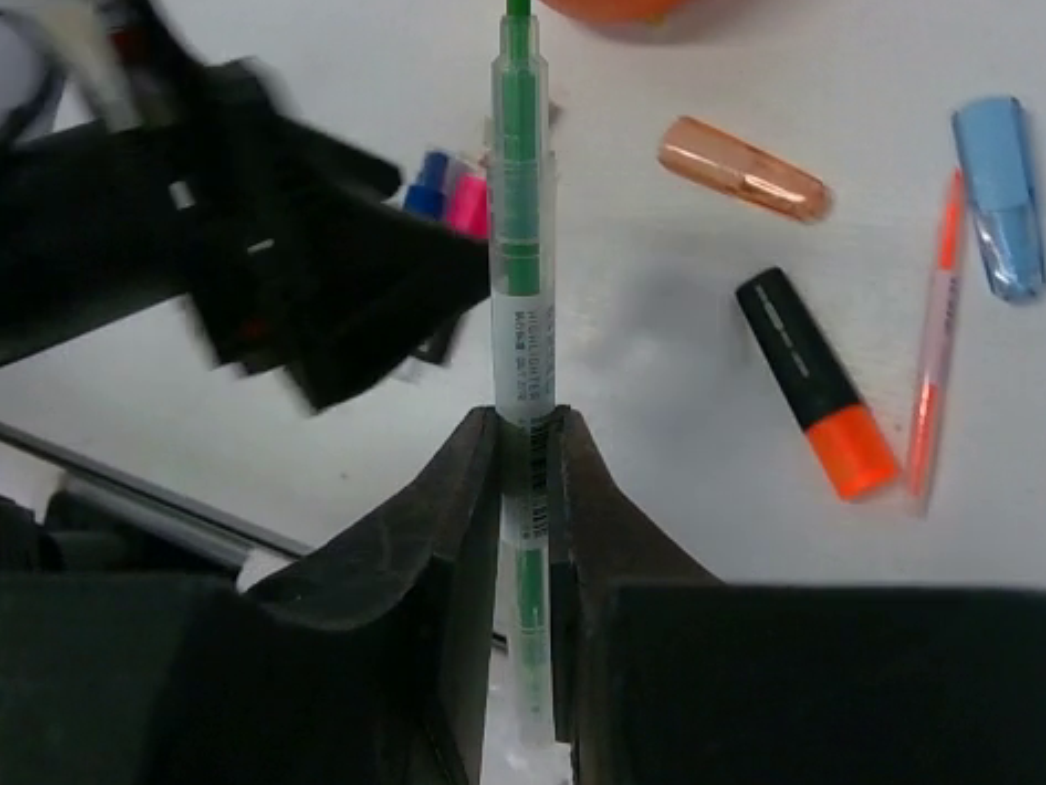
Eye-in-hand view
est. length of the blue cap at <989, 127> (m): 0.085
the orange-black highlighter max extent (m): 0.103
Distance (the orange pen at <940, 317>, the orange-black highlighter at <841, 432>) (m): 0.063
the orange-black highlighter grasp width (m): 0.028
